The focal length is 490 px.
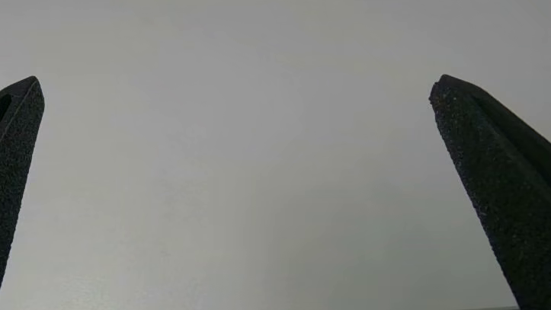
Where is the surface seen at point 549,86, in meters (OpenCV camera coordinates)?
(0.160, -0.042, 0.314)

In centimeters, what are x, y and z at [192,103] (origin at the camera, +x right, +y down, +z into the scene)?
(-5.3, -3.2, 30.5)

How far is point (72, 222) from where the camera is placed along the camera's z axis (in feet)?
0.823

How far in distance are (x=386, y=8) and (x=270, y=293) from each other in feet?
0.760

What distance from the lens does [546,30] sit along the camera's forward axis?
34.7 centimetres

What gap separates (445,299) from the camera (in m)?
0.231

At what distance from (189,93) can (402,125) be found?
130mm

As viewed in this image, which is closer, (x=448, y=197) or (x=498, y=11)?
(x=448, y=197)

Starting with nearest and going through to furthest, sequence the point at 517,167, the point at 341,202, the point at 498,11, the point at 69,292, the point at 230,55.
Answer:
the point at 517,167 < the point at 69,292 < the point at 341,202 < the point at 230,55 < the point at 498,11

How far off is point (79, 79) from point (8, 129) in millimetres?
249

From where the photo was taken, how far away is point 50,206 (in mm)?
256

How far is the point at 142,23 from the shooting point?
1.173 ft

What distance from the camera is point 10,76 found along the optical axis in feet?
1.055

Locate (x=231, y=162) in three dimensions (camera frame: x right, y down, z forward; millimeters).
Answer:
(-25, 4, 277)

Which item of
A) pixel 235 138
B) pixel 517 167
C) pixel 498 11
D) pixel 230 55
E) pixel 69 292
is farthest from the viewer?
pixel 498 11

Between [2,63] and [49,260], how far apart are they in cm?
17.6

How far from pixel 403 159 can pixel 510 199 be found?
18.5 cm

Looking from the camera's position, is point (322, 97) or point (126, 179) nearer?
point (126, 179)

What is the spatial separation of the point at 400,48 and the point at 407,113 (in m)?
0.060

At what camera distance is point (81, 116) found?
0.977ft

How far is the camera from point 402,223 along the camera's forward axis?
0.835 ft

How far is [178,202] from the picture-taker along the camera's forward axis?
0.259 metres

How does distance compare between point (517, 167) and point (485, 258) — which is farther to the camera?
point (485, 258)
